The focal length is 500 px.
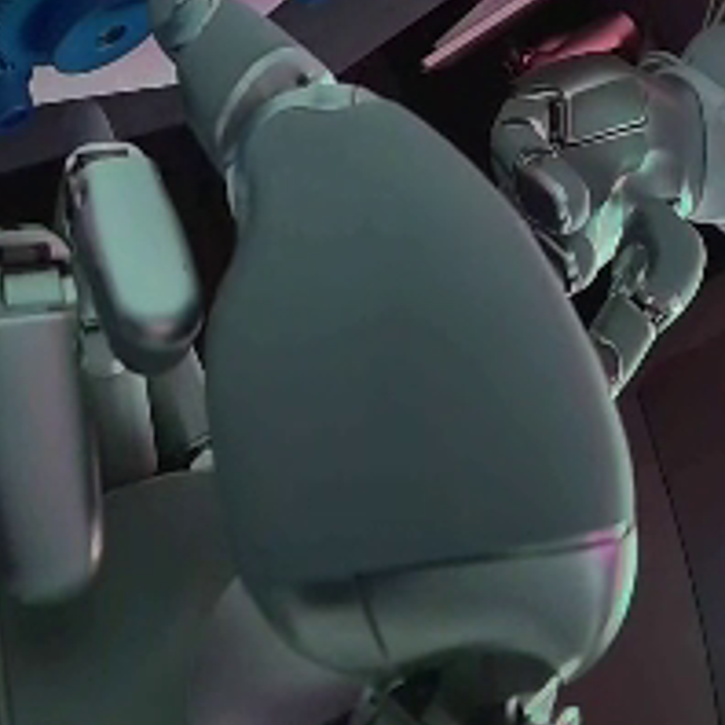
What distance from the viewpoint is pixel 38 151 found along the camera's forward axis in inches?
8.82

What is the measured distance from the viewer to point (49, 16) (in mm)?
89

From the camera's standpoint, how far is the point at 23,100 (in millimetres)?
112

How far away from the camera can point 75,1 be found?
8.8 centimetres
